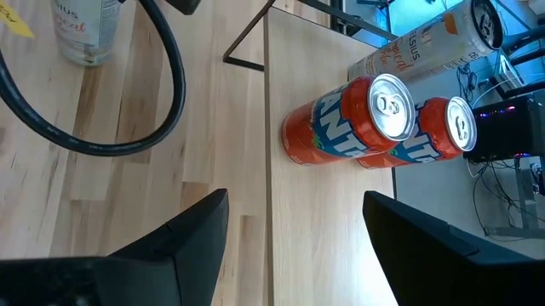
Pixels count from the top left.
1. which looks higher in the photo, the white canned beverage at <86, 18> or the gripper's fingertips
The white canned beverage at <86, 18> is higher in the photo.
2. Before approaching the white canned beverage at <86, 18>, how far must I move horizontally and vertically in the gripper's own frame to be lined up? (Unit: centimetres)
The gripper should go 19.4 cm to the left and 8.5 cm up.
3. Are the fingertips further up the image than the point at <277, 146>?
No.
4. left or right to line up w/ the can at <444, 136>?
My answer: right.
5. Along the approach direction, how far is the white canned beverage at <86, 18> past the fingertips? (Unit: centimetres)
19.4 cm along the approach axis.
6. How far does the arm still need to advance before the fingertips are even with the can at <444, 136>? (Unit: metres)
Close to 0.149 m.
